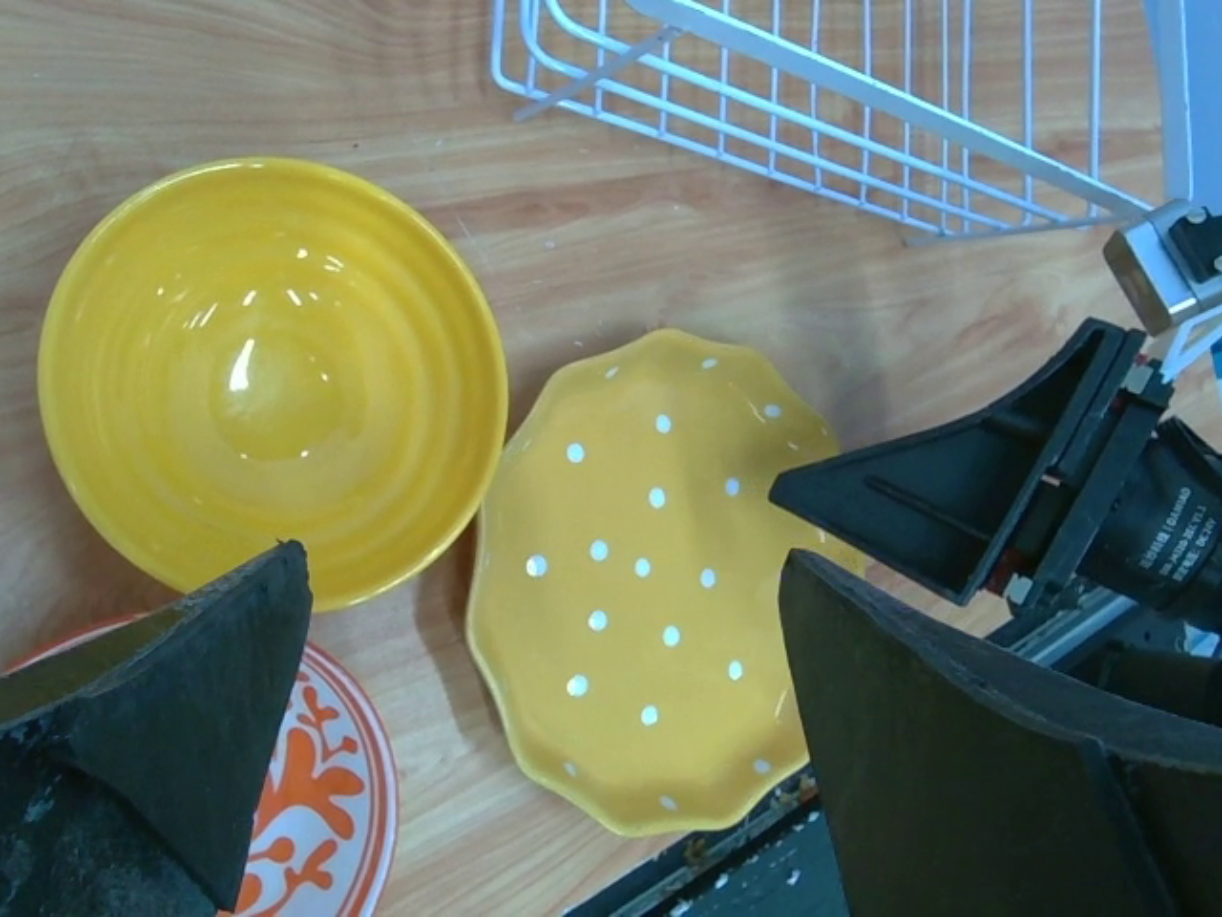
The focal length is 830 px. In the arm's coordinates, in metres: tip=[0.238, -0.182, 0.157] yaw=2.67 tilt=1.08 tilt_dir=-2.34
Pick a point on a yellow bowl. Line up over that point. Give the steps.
Yellow bowl: at (272, 373)
Where the gripper would land: (375, 559)
Offset right in the image: about -0.027 m
Offset up in the image: about 0.056 m
Image right, in the arm's axes = (cos(yaw), sin(yaw)) = (cos(2.67), sin(2.67)) = (-0.891, 0.454)
Image up, in the arm's axes = (-sin(yaw), cos(yaw)) = (-0.454, -0.891)
Move = offset right * image right + offset up * image up = -0.027 * (-0.891, 0.454) + 0.056 * (-0.454, -0.891) = (-0.001, -0.062) m
Target = tip + move = (0.238, -0.182) + (-0.001, -0.062) = (0.237, -0.244) m
Length of the move = sqrt((-0.001)^2 + (-0.062)^2) = 0.062 m
Lined up to begin with (within 0.02 m)? 0.062 >= 0.02, so no
